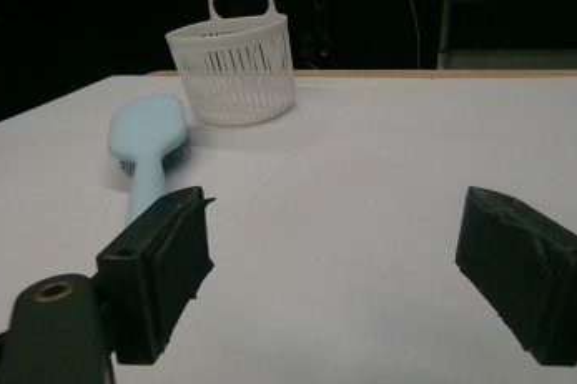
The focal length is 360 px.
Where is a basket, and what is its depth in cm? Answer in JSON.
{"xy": [231, 55], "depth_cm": 34.3}
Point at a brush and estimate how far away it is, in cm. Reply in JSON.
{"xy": [148, 135], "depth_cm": 30.6}
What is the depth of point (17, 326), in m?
0.05
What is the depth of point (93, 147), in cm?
39.9
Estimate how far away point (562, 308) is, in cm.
6.7
